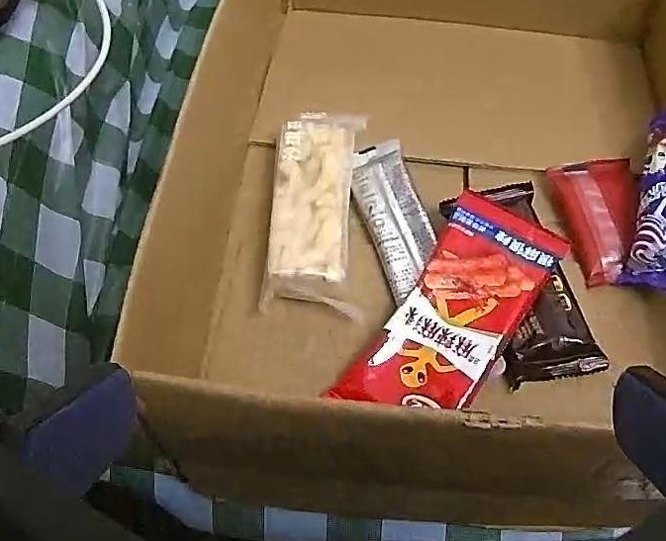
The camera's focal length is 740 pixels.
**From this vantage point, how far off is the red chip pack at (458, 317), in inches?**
Approximately 14.3 inches.

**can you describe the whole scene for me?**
an open cardboard box sits on a green and white checked cloth, with several packaged items lying loosely inside. there's a clear pack with pale contents, a silvery pack, a dark one, a couple of red ones and a purple one at the right edge. dark gripper fingers show at the bottom corners, and a white cable curves across the top left.

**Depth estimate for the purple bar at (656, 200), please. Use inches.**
It's about 14.9 inches away.

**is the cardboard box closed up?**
no, it's open

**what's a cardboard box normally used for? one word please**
storage

